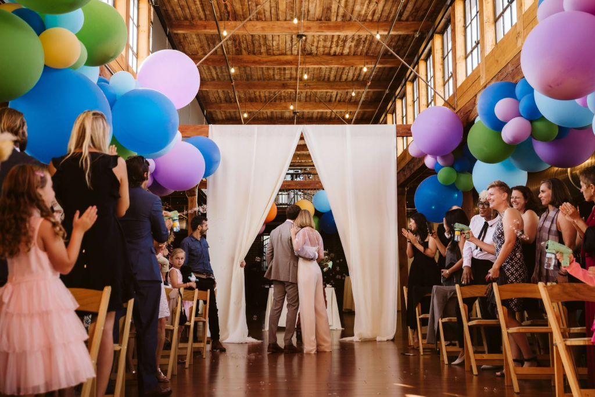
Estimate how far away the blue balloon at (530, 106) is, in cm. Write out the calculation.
Edge pixels: (526, 95), (535, 120)
Actual size: about 20.7 cm
Apparent size = sqrt((535 - 526)^2 + (120 - 95)^2) = 27 px
Focal length: about 560 px
Depth = focal length * actual size / apparent size = 560 * 20.7 / 27 = 429.3 cm
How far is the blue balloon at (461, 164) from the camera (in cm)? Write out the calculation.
Edge pixels: (452, 165), (471, 165)
Actual size: about 20.5 cm
Apparent size = 471 - 452 = 19 px
Depth = focal length * actual size / apparent size = 560 * 20.5 / 19 = 604.2 cm
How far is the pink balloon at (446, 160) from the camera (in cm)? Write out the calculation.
Edge pixels: (436, 159), (454, 159)
Actual size: about 19.7 cm
Apparent size = 454 - 436 = 18 px
Depth = focal length * actual size / apparent size = 560 * 19.7 / 18 = 612.9 cm
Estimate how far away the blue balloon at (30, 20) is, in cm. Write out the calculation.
Edge pixels: (18, 8), (44, 31)
Actual size: about 19.4 cm
Apparent size = sqrt((44 - 18)^2 + (31 - 8)^2) = 35 px
Depth = focal length * actual size / apparent size = 560 * 19.4 / 35 = 310.4 cm
